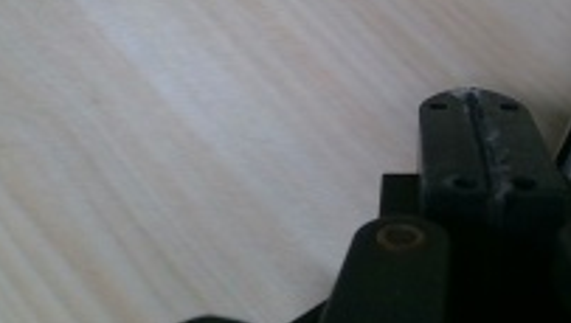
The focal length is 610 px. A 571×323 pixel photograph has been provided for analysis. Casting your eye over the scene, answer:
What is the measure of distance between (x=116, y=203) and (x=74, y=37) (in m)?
0.036

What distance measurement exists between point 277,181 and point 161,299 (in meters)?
0.034

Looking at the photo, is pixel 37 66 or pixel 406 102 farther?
pixel 37 66

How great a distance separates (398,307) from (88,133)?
0.315 feet

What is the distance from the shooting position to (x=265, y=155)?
0.408 feet

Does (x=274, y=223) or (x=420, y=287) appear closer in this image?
(x=420, y=287)

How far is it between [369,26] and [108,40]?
56 millimetres

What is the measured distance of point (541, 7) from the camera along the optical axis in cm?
10.3

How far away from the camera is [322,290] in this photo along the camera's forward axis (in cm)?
12.2

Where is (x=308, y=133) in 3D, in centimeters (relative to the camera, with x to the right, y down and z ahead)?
(0.5, -0.6, 12.1)

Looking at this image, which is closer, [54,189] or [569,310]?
[569,310]

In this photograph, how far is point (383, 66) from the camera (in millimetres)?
114

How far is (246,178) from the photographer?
0.126 m

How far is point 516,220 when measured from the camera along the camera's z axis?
7.1 cm

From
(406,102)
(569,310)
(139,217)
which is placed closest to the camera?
(569,310)

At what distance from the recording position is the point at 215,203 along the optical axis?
0.129 m

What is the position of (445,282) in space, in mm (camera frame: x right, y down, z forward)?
(16, 12, 62)

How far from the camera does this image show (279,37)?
0.399ft

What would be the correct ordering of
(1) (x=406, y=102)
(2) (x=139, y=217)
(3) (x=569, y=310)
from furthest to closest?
(2) (x=139, y=217)
(1) (x=406, y=102)
(3) (x=569, y=310)

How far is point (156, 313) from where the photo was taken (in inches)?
5.31

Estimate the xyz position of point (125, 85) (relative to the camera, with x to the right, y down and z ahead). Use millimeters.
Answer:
(-32, -16, 135)

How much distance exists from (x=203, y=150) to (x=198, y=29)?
0.081 feet

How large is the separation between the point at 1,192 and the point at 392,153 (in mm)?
87
